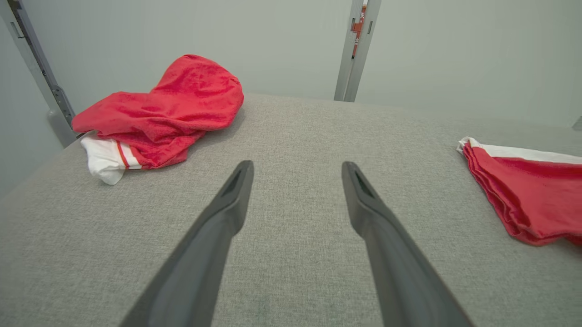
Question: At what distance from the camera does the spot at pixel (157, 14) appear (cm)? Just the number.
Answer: 62.1

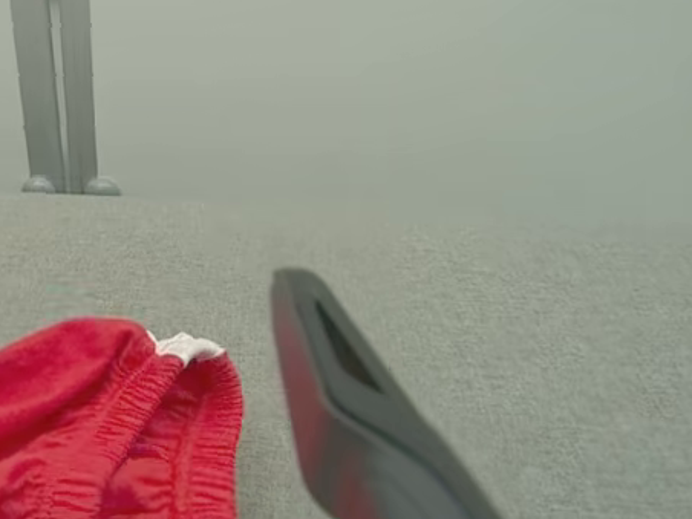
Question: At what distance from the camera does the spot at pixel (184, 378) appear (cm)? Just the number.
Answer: 26.5

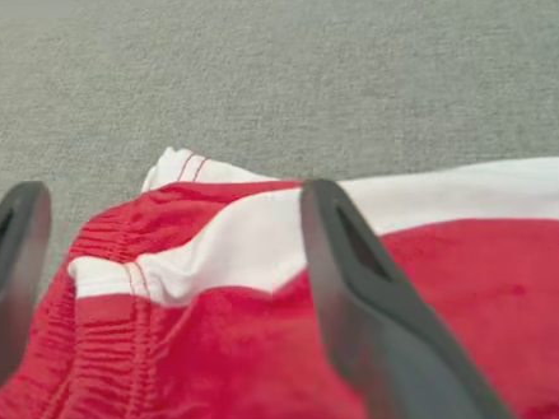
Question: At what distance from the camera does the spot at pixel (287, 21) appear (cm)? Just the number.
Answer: 30.8

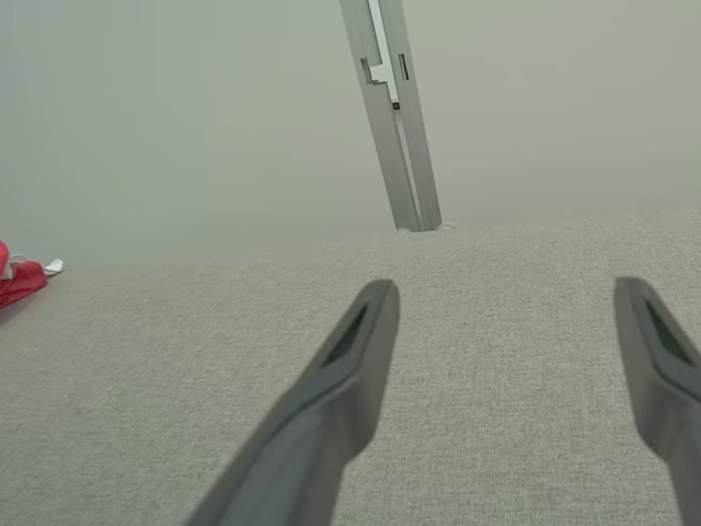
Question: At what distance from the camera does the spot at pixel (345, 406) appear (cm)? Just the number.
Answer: 8.4

